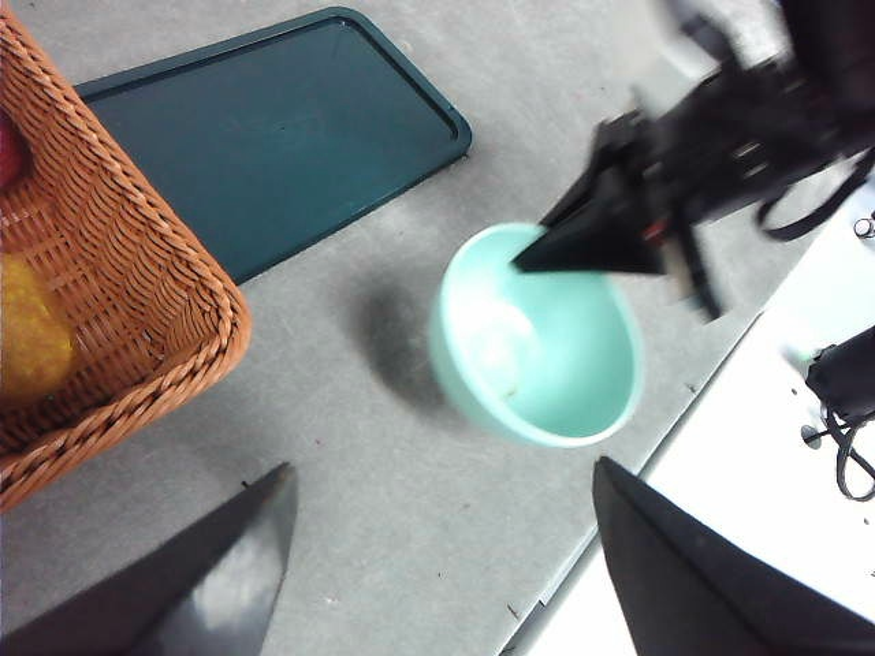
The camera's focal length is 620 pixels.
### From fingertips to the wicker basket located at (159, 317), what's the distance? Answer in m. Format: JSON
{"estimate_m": 0.249}

